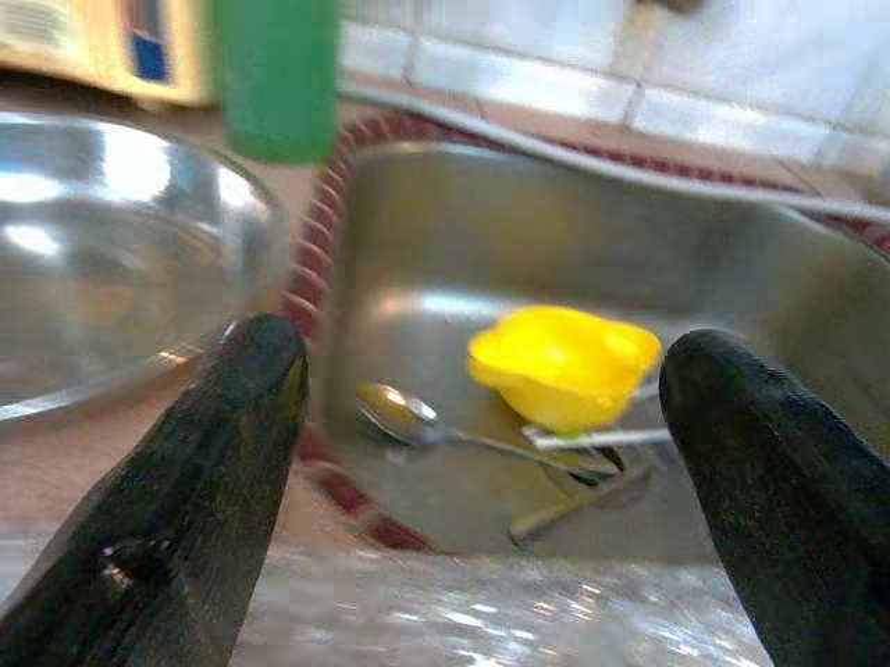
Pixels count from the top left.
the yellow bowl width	0.12 m
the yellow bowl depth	0.41 m
